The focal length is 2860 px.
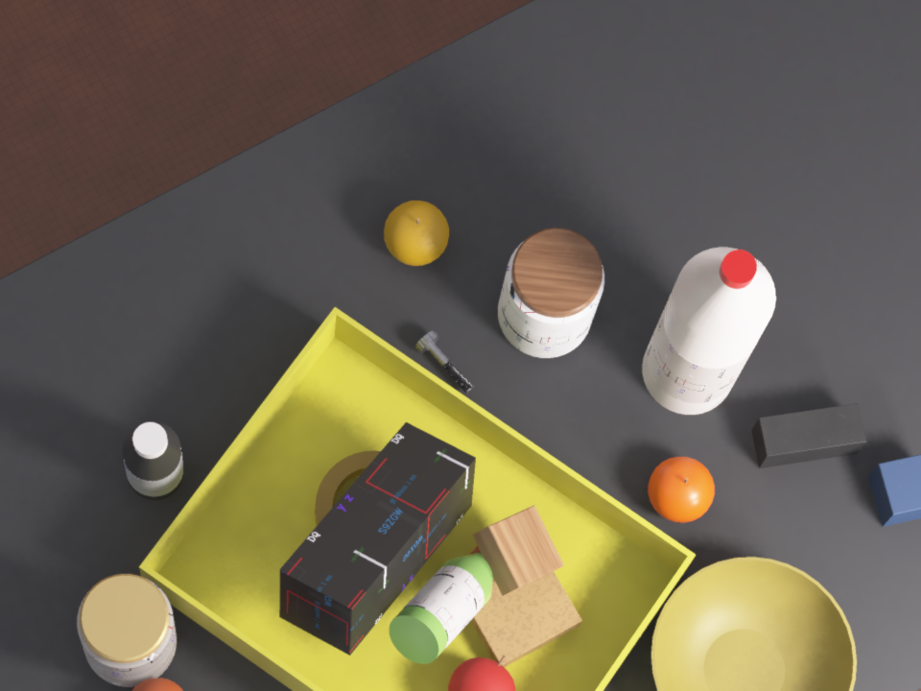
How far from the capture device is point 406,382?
2.673 m

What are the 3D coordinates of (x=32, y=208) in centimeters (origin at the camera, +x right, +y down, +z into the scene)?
(-50.5, -16.1, 337.2)

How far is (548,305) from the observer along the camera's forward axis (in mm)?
2579

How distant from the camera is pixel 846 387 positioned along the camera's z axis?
8.910 feet

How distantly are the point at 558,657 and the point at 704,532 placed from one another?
183 millimetres

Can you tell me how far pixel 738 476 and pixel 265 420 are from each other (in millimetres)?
447

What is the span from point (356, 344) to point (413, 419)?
89mm

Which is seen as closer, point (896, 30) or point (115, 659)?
point (115, 659)

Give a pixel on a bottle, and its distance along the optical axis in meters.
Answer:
[708, 329], 2.468 meters

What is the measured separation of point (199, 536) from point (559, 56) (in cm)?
59.3

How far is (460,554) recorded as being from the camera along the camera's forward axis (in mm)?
2642

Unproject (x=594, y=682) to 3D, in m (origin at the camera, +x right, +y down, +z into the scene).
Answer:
(0.122, 0.309, 2.615)

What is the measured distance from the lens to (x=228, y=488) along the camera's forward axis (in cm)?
264.6

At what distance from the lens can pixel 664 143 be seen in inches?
109.29

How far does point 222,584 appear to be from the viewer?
2.619 metres

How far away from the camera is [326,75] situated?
135.62 inches

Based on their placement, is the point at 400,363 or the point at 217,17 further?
the point at 217,17

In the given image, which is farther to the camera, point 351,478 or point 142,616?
point 351,478

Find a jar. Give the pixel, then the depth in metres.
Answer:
[127,630], 2.486 metres
